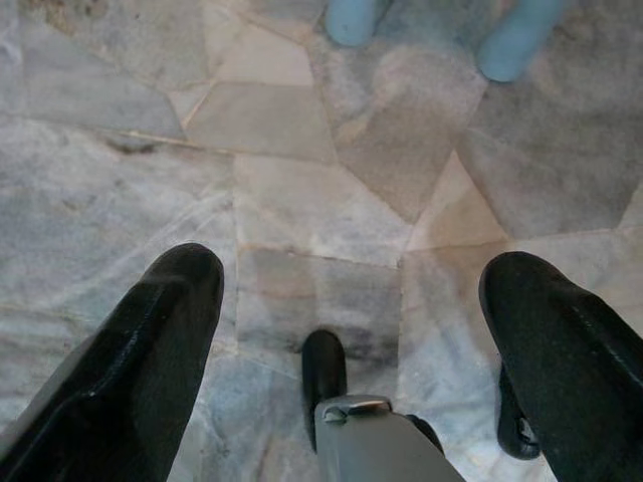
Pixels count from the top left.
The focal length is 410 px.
A string stretched from the point at (345, 272) to the point at (50, 123) would measure 55.4 centimetres.
The photo places the point at (345, 272) at a depth of 67.0 centimetres.
The camera sees the point at (587, 442) at a depth of 6.8 centimetres.
From where the picture was taken, the point at (50, 123) is about 67.9 centimetres away.
The distance between the lens and the point at (131, 172) is 67.4 centimetres.
In camera coordinates, the point at (409, 197) has a depth of 68.7 centimetres.
The distance from the camera to the point at (526, 100) is 71.0 centimetres.
In this image, the depth of the point at (216, 464) is roughly 63.6 centimetres.
